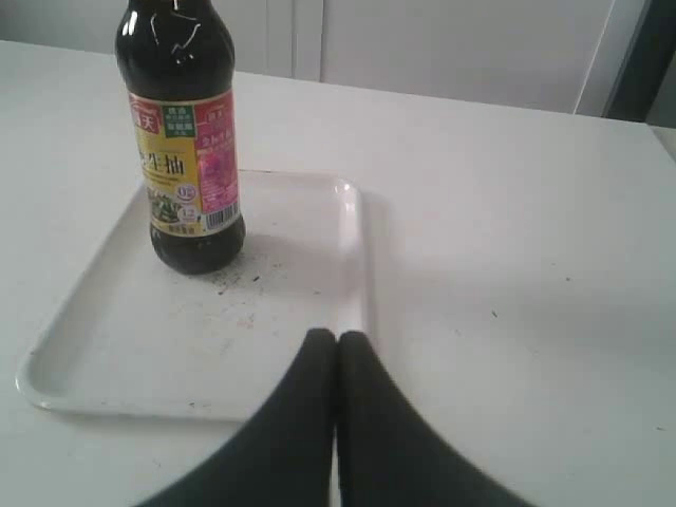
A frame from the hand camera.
- Is the fingertip distance to the bottle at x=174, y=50 shorter than 40 cm?
A) No
B) Yes
- B
